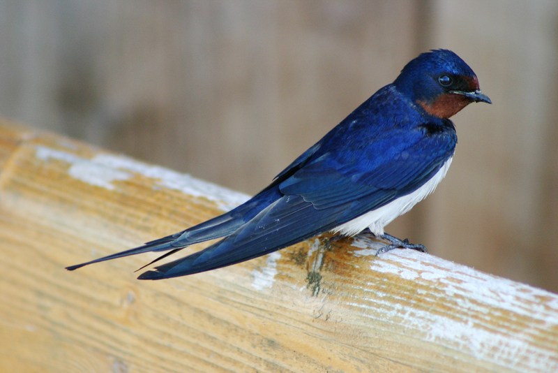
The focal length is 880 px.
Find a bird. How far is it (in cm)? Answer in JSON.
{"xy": [342, 174], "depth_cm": 31.8}
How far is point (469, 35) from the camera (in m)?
0.416
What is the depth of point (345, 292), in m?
0.258
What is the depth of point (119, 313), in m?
0.289
